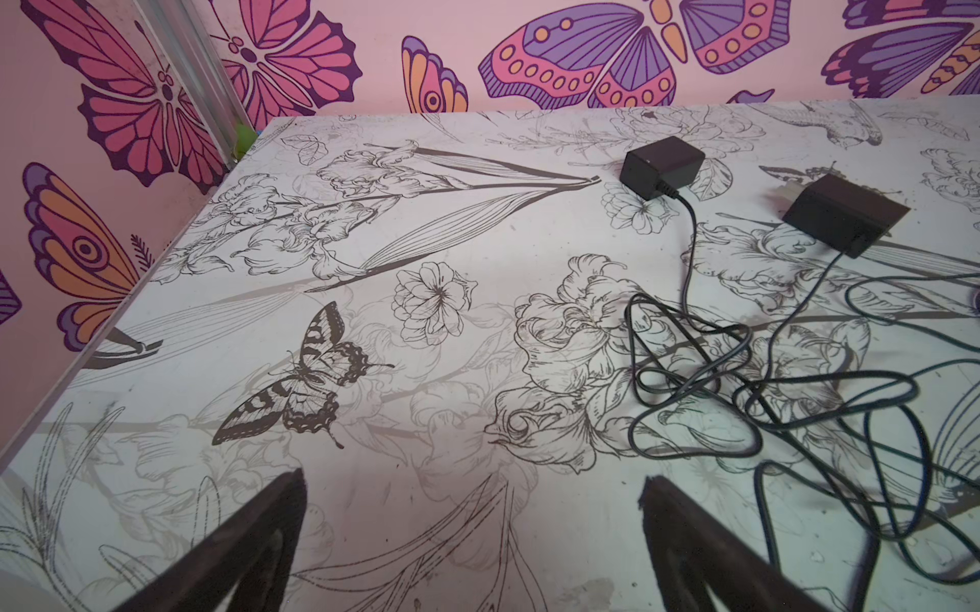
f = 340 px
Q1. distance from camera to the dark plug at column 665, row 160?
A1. The camera is 26.3cm from the dark plug at column 665, row 160.

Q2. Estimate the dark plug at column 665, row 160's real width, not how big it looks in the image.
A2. 3.7cm, roughly.

